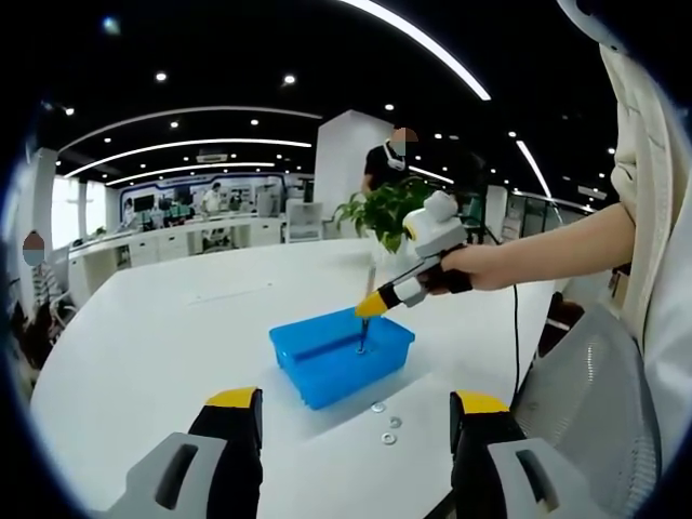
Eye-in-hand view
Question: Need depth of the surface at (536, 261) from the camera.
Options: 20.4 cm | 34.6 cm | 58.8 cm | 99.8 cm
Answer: 20.4 cm

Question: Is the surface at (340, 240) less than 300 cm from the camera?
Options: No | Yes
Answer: Yes

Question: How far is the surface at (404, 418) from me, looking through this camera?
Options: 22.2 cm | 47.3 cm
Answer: 22.2 cm

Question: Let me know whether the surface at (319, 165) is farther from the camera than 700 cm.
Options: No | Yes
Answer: No

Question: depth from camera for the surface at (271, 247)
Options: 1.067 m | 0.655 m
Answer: 1.067 m

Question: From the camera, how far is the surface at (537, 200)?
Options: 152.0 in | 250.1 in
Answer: 152.0 in

